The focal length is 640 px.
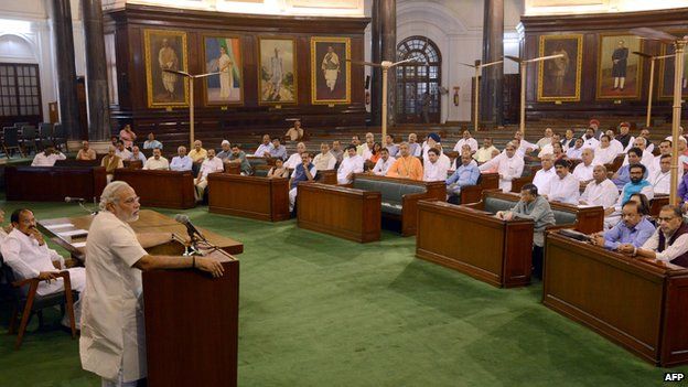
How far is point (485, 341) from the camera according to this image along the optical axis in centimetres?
530

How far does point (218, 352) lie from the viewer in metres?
3.71

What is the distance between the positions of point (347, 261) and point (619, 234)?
3.26 metres

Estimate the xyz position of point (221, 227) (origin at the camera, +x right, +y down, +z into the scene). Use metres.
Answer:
(-1.95, 0.54, 10.19)

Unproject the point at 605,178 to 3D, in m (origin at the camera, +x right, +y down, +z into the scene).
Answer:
(3.41, -0.20, 8.34)

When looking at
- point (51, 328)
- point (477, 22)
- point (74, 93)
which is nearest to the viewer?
point (51, 328)

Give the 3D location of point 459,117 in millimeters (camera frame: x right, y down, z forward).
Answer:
(4417, -2916, 24562)

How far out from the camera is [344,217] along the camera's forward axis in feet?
30.0

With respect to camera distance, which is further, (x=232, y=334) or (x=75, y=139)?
(x=75, y=139)

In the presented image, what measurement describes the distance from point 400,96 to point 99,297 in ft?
72.5

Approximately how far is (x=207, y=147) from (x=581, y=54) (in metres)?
12.1

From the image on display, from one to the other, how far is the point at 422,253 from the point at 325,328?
2.62 metres

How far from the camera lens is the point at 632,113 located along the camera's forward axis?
19.9 metres

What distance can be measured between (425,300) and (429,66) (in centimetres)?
1930

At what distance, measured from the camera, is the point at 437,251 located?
7742 millimetres

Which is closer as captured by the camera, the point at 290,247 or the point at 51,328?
the point at 51,328

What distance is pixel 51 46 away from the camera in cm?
2028

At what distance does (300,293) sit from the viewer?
6.64 m

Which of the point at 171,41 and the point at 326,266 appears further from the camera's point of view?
the point at 171,41

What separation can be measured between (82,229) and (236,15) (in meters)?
13.9

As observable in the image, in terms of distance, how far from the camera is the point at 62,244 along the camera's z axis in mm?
5625

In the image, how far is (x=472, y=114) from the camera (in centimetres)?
2278

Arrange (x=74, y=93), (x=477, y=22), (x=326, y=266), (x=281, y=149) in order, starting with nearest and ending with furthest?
(x=326, y=266) < (x=281, y=149) < (x=74, y=93) < (x=477, y=22)
